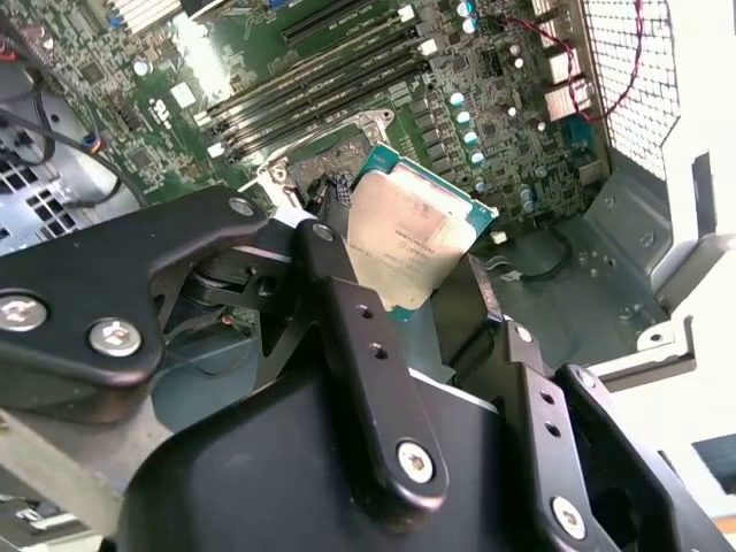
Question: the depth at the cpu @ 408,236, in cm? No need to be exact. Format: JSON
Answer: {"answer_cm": 15}

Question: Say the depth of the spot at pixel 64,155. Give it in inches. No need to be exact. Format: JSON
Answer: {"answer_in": 13}

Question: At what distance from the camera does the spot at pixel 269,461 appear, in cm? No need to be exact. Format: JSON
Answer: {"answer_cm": 6}

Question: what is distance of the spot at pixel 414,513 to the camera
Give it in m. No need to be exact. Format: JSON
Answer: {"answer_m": 0.06}

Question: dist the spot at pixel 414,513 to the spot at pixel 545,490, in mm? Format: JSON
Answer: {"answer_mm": 26}

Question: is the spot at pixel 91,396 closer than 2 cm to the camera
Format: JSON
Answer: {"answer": false}

